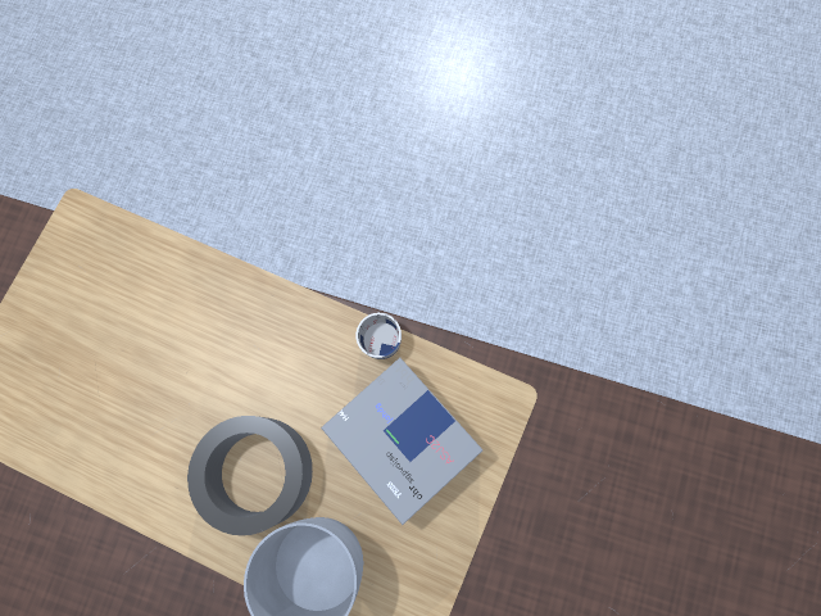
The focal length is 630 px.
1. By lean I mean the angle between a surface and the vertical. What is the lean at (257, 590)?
around 2°
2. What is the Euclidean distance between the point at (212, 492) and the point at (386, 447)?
around 17.1 centimetres
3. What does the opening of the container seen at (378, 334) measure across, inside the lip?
around 4.1 centimetres
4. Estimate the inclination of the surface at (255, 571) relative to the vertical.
around 2°
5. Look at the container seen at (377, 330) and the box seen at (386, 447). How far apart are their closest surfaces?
around 1.0 centimetres
